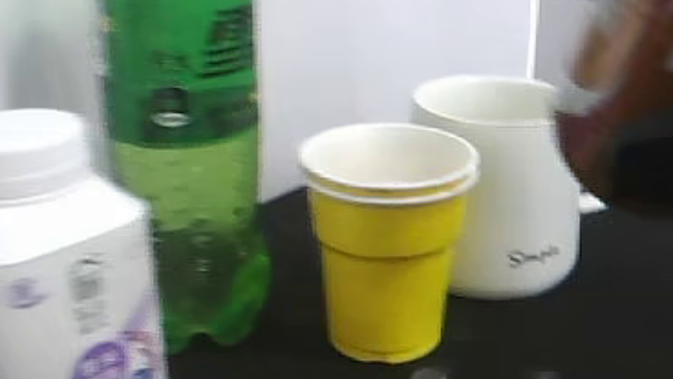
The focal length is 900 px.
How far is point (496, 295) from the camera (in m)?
0.428
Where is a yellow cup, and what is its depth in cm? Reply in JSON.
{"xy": [390, 187], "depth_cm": 34.0}
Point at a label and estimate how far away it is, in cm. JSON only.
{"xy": [176, 59], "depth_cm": 32.7}
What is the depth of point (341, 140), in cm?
38.9
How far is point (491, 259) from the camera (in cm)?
42.1
